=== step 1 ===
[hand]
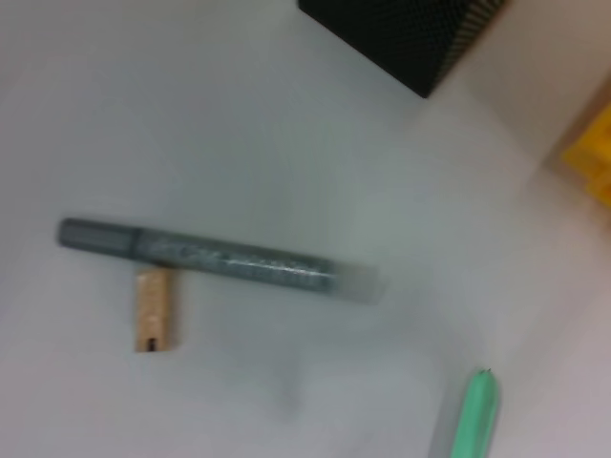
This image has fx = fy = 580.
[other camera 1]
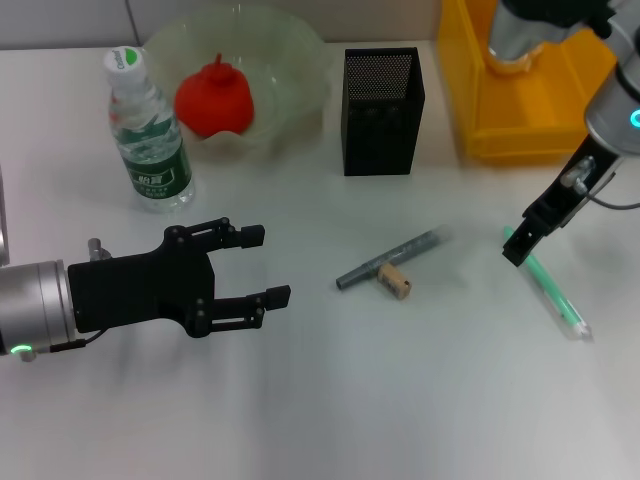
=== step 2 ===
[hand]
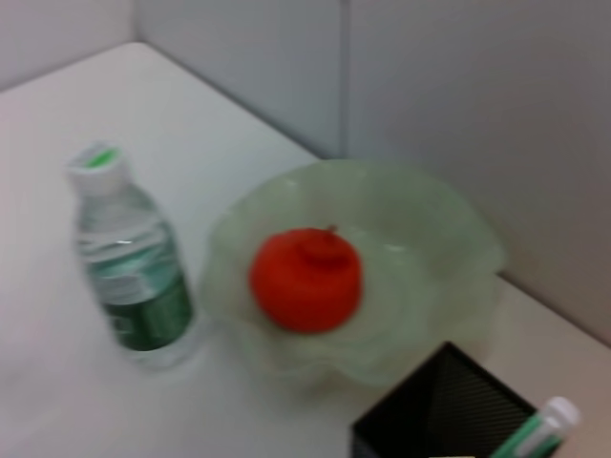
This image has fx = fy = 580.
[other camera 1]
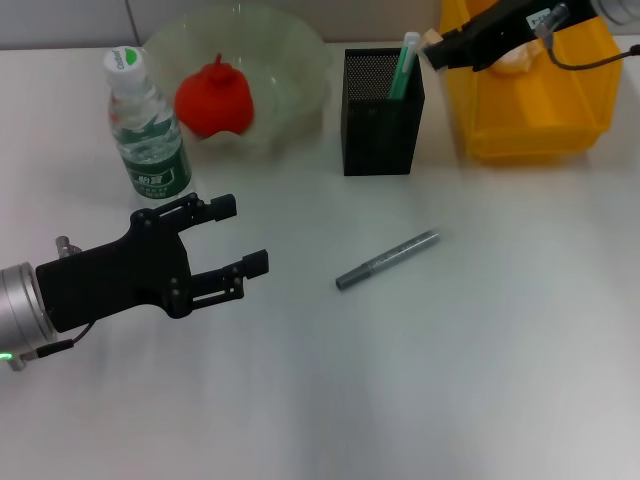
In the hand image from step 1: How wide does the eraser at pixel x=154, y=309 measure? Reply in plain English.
The breadth of the eraser at pixel x=154, y=309 is about 0.012 meters.
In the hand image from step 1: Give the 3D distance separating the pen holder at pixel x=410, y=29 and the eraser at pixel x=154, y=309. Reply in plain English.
The actual distance between the pen holder at pixel x=410, y=29 and the eraser at pixel x=154, y=309 is close to 0.140 meters.
